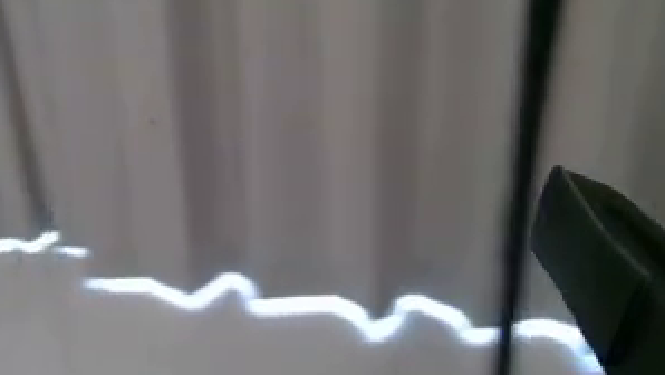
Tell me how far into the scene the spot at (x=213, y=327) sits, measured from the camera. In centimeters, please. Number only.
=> 135.8
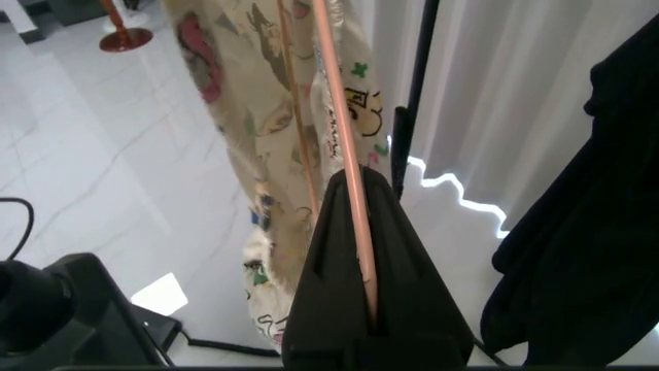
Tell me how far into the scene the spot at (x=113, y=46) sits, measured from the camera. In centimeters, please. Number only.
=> 229.0
